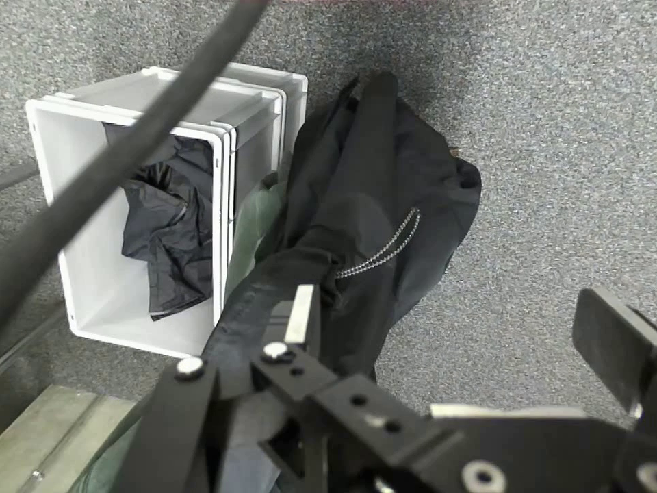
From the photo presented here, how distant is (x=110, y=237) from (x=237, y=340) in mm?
1111

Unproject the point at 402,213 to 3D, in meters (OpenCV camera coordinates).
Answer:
(0.104, -0.047, 0.654)

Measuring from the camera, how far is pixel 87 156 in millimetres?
1106

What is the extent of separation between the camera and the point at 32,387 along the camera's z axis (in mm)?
2579

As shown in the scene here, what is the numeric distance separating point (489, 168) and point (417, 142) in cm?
85.2

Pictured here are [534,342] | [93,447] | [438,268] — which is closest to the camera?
[438,268]

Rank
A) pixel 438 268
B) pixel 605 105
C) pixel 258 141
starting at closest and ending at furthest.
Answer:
pixel 438 268 < pixel 258 141 < pixel 605 105

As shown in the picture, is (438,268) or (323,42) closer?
(438,268)

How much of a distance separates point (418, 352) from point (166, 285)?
45.04 inches

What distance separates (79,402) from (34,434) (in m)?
0.222

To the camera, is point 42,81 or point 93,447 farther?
point 93,447

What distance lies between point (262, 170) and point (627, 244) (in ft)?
4.248

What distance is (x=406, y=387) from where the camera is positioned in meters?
2.108

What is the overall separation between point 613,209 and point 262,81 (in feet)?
4.082

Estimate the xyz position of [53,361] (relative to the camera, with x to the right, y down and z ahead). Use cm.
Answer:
(-138.7, 58.1, 245.1)

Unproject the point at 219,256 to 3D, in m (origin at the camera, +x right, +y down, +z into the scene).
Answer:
(-0.236, 0.022, 1.032)

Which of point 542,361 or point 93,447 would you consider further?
point 93,447

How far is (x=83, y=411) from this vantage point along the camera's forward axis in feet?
7.909

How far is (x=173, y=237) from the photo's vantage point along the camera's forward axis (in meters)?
1.250

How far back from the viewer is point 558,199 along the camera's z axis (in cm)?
157.2

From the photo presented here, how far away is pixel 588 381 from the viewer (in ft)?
6.259

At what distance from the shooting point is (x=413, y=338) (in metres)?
1.970

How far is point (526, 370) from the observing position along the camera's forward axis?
1.940 meters
